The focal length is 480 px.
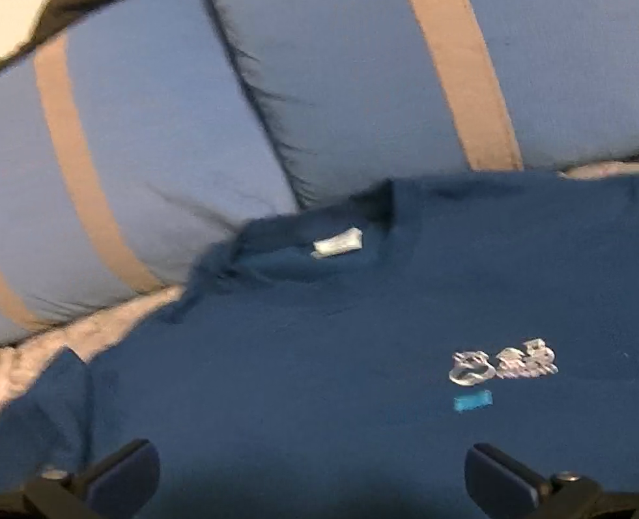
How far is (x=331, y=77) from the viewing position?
1.255 ft

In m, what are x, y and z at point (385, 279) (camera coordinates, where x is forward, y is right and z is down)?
(0.354, 0.049, 0.014)

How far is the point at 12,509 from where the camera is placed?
67mm

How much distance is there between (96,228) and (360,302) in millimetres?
306

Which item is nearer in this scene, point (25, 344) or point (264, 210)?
point (264, 210)

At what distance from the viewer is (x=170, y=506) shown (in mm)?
273

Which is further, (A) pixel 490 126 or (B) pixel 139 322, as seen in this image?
(B) pixel 139 322

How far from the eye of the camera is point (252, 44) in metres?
0.393

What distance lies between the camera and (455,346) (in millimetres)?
287

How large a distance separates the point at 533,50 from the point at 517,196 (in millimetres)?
119

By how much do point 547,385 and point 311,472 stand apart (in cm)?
14.2

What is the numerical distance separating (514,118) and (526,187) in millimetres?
61

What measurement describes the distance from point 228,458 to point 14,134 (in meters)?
0.434

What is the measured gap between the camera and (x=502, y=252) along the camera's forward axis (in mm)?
316

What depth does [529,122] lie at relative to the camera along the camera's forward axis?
0.353m

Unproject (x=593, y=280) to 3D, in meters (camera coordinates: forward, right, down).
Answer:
(0.264, 0.168, 0.008)

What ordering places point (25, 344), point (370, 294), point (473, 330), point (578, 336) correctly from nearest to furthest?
point (578, 336)
point (473, 330)
point (370, 294)
point (25, 344)

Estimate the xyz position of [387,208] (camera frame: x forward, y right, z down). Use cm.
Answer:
(39.3, 5.5, -4.3)

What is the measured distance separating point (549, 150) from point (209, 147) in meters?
0.299

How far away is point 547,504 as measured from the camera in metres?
0.072

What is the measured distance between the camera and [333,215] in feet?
1.363

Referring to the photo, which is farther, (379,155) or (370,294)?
(379,155)

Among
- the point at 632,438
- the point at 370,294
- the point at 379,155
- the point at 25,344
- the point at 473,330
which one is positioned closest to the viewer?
the point at 632,438
